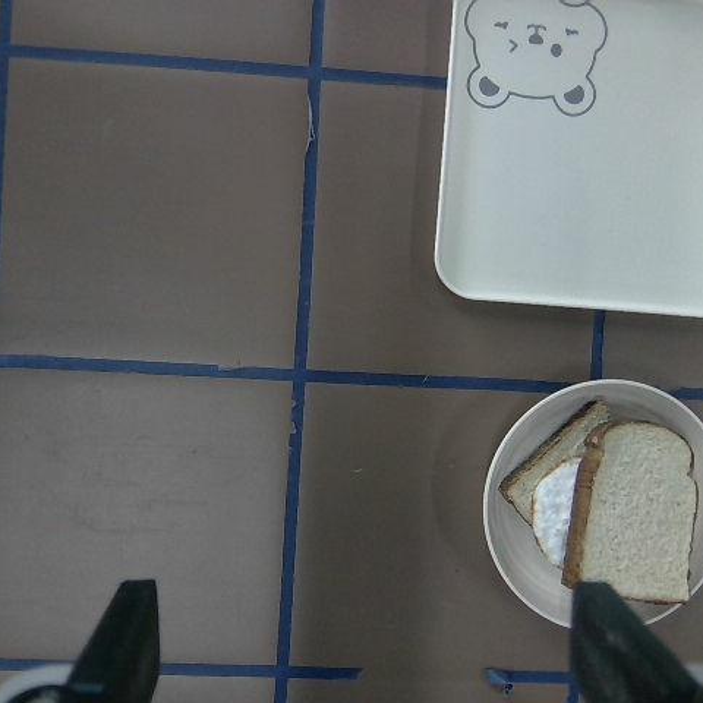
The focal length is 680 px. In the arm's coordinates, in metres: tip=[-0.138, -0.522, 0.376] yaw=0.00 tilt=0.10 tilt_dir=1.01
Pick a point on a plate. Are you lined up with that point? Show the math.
Plate: at (510, 513)
Going straight down, the gripper lands at: (298, 416)
Gap right in the image ≈ 0.168 m
Gap up in the image ≈ -0.080 m
Image right, in the arm's axes = (cos(yaw), sin(yaw)) = (cos(0.00), sin(0.00)) = (1.000, 0.000)
Image up, in the arm's axes = (-sin(yaw), cos(yaw)) = (0.000, 1.000)
Move = gap right * image right + gap up * image up = 0.168 * (1.000, 0.000) + (-0.080) * (0.000, 1.000) = (0.168, -0.080) m
Target = tip + move = (-0.138, -0.522) + (0.168, -0.080) = (0.030, -0.602) m
Distance to move = sqrt(0.168^2 + (-0.080)^2) = 0.186 m
Lined up (within 0.02 m)? 0.186 >= 0.02, so no
